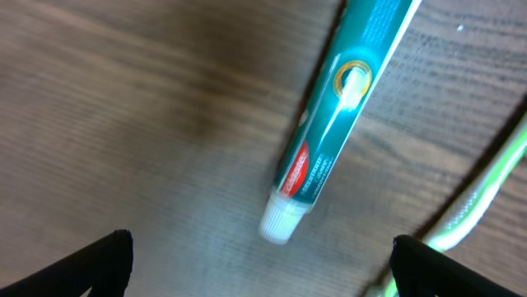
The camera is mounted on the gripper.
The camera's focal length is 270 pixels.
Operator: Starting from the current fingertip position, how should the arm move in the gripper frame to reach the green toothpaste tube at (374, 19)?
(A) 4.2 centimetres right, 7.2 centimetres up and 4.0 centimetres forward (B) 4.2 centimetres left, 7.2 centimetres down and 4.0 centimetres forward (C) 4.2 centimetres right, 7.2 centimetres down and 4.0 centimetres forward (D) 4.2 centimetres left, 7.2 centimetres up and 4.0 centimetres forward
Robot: (A)
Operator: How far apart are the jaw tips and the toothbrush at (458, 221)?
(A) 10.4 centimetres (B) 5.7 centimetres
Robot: (A)
